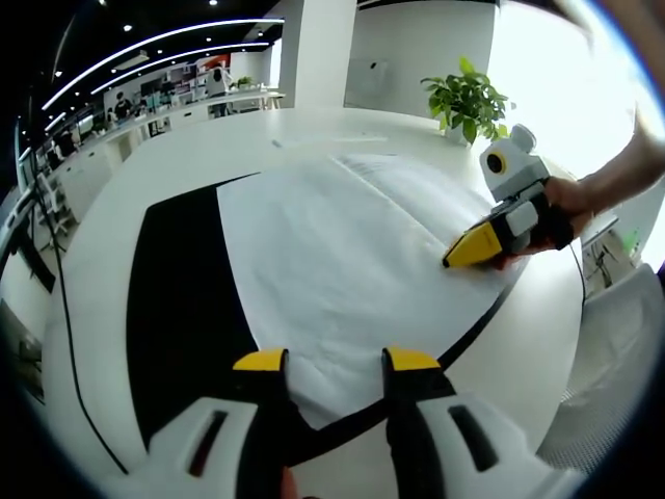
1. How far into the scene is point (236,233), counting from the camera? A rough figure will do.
~20 centimetres
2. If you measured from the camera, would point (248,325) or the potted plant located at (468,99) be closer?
Point (248,325)
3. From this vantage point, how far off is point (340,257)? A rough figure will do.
~18 centimetres
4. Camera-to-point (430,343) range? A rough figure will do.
~13 centimetres
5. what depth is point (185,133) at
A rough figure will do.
~54 centimetres
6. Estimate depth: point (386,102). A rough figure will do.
~253 centimetres
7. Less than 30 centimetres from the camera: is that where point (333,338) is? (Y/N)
Y
